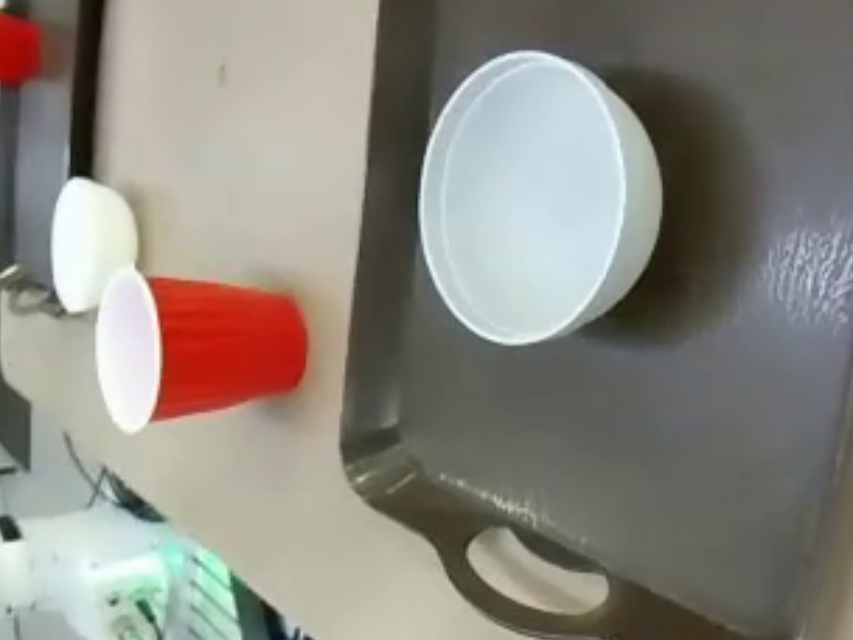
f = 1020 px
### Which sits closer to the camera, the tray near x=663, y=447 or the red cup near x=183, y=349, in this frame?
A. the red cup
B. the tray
B. the tray

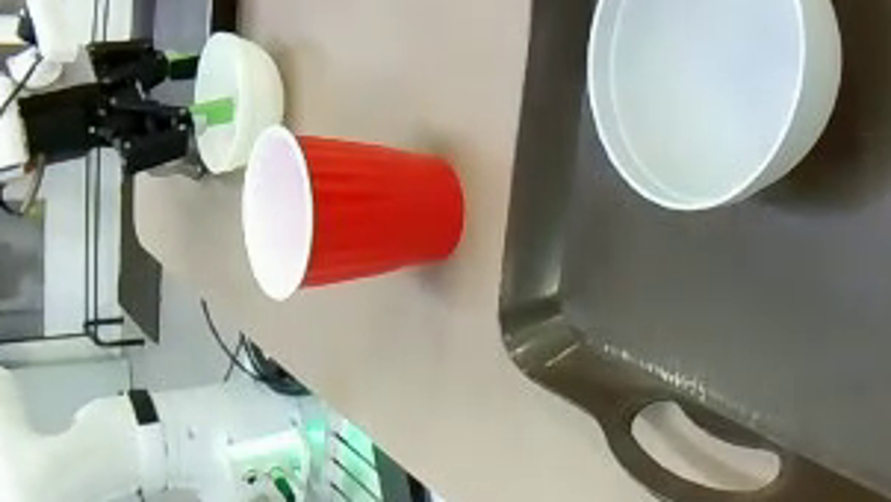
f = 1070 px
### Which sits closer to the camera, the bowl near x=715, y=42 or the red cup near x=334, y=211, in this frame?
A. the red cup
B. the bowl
B. the bowl

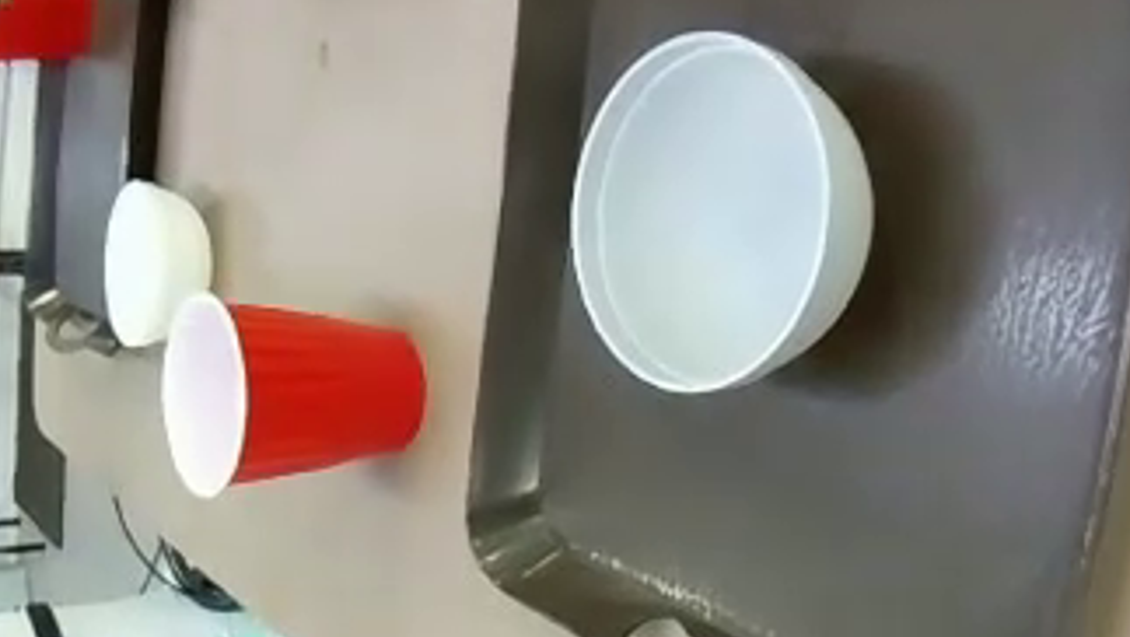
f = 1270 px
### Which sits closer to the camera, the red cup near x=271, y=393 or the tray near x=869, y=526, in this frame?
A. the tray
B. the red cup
A. the tray

